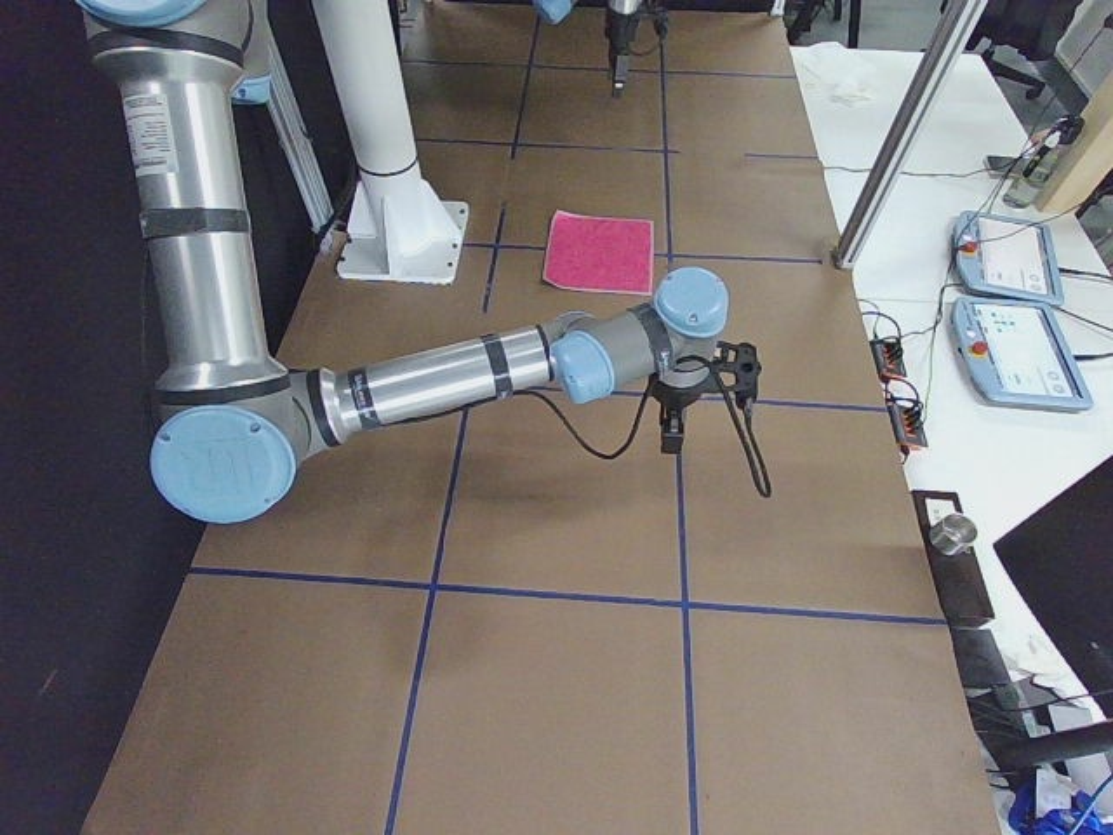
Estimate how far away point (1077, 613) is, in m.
0.87
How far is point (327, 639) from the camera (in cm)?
97.4
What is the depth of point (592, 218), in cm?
152.1
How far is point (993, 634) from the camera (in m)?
1.05
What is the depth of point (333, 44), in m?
1.07
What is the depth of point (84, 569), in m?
0.92
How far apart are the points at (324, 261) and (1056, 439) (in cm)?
159.2
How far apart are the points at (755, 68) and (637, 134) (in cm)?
52.4
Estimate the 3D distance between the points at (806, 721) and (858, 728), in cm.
7.3
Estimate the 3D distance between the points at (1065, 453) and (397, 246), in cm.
143.5
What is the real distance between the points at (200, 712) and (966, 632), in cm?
118.9
